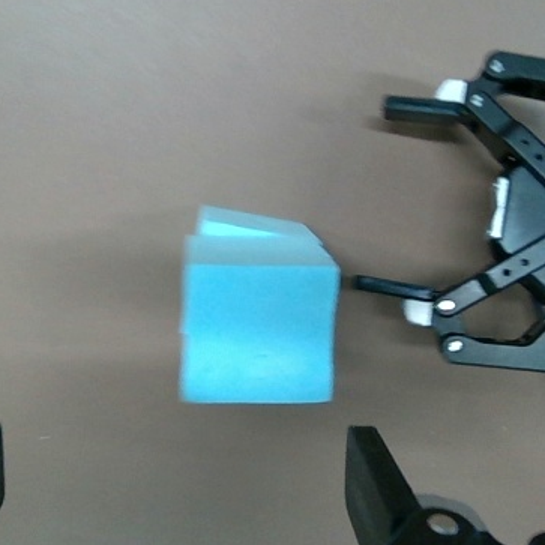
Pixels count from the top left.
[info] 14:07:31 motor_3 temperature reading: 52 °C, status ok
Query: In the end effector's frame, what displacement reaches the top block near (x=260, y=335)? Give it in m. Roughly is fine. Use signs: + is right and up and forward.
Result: [0.03, 0.01, 0.06]
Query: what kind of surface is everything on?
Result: a plain brownish-grey surface
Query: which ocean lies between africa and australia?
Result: the indian ocean lies between them.
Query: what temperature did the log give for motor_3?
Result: the log gave 52 °C for motor_3.
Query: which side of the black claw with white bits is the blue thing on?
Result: the blue thing is to the left of the black claw.
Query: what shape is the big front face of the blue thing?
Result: it's roughly square.
